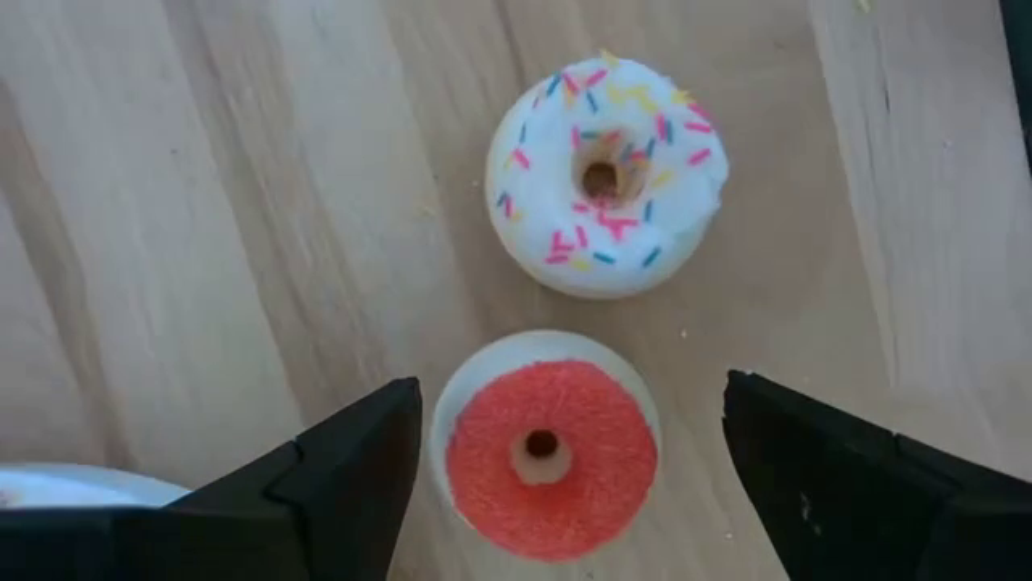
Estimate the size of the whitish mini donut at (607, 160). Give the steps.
Real size ≈ 4.8 cm
Edges: (520, 261), (687, 94)
Size in pixels = √((687 − 520)² + (261 − 94)²) = 236 px
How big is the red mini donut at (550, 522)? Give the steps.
Real size ≈ 4.2 cm
Edges: (480, 530), (622, 389)
Size in pixels = √((622 − 480)² + (530 − 389)²) = 200 px
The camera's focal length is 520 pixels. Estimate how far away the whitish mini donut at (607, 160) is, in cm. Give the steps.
Distance from the camera = focal length × real size / size in pixels = 520 × 4.8 / 236 = 10.6 cm
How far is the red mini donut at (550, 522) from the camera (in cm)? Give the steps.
Distance from the camera = focal length × real size / size in pixels = 520 × 4.2 / 200 = 10.9 cm
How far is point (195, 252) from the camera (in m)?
0.129
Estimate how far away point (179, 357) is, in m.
0.130
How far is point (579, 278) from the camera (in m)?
0.107
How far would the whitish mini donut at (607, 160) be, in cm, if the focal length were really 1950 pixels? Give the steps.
Distance from the camera = focal length × real size / size in pixels = 1950 × 4.8 / 236 = 39.7 cm
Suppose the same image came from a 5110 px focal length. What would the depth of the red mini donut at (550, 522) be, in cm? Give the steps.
Distance from the camera = focal length × real size / size in pixels = 5110 × 4.2 / 200 = 107.3 cm
